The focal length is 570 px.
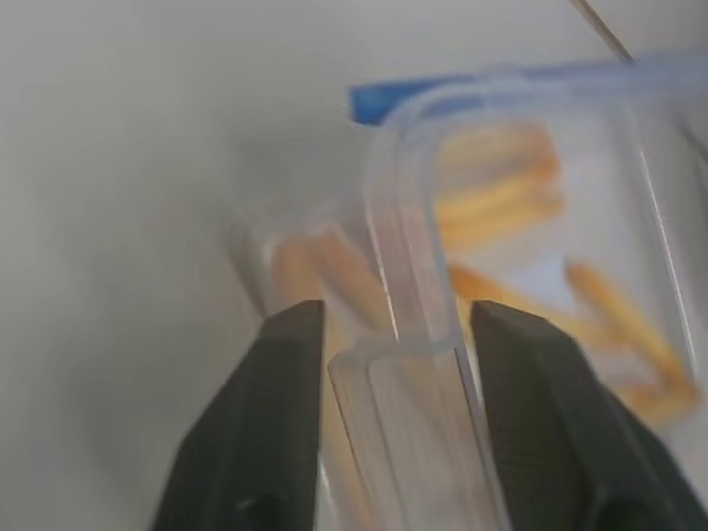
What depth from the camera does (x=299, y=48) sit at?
0.425ft

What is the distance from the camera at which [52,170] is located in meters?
0.105

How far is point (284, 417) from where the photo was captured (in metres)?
0.067

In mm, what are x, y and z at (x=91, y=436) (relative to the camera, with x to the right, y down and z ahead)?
(-47, 31, 102)

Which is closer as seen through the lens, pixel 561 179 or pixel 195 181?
pixel 195 181

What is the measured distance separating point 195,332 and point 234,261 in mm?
16

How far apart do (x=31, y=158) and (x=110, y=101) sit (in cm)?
1.8

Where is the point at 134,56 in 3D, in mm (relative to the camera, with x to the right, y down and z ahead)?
(-44, -42, 114)

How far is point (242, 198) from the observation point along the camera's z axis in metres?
0.121

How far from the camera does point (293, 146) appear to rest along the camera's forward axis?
12.6 cm

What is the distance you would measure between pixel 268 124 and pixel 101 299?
50mm

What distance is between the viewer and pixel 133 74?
0.372 feet

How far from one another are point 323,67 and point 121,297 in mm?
68

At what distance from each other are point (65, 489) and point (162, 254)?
0.046 m

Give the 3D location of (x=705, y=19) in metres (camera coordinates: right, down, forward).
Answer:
(0.133, -0.093, 0.211)

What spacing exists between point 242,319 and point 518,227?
0.083 metres

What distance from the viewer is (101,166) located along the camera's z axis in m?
0.109

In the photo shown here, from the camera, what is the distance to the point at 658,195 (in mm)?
199

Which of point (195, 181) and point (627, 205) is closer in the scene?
point (195, 181)

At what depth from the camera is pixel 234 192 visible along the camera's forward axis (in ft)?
0.394
